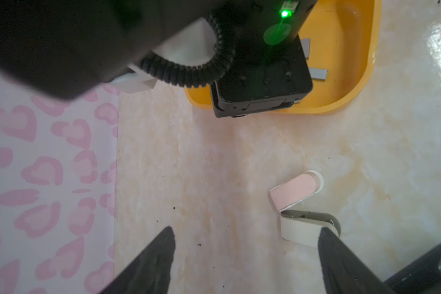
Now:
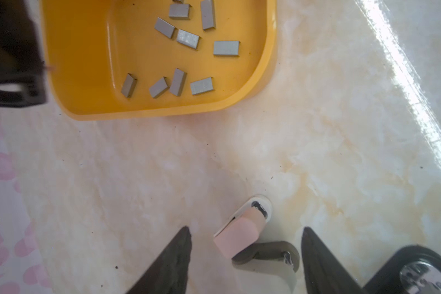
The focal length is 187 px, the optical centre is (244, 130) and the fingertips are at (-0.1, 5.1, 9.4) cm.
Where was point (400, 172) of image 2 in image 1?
out of view
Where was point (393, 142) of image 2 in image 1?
out of view
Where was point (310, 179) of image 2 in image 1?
[364, 164]
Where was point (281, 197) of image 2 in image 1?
[334, 175]
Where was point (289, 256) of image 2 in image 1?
[333, 223]
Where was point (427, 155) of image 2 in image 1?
out of view
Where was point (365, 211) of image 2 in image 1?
[412, 202]
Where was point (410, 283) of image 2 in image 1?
out of view
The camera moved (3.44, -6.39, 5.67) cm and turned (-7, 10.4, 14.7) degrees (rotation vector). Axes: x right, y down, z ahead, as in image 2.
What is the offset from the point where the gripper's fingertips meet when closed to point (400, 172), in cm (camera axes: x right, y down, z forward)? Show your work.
Match in image 1: out of view, so can't triangulate
Depth ≈ 15.0 cm
Right of the camera ≈ 12.6 cm
Down from the camera ≈ 3.1 cm
Offset = (right, down, depth) - fingertips = (12.6, 3.1, 15.0) - (-0.1, 5.1, 9.4) = (12.7, -2.0, 5.6) cm
Between the fingers? no
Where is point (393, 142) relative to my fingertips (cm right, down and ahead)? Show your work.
Match in image 1: out of view, so can't triangulate
Depth ≈ 15.0 cm
Right of the camera = (x - centre x) · depth / focal length = (393 - 244) · 15.0 / 187 = 12.0 cm
Down from the camera = (y - centre y) · depth / focal length = (142 - 130) · 15.0 / 187 = 1.0 cm
Offset = (right, down, depth) - fingertips = (12.0, 1.0, 15.0) - (-0.1, 5.1, 9.4) = (12.1, -4.1, 5.6) cm
Between the fingers? no
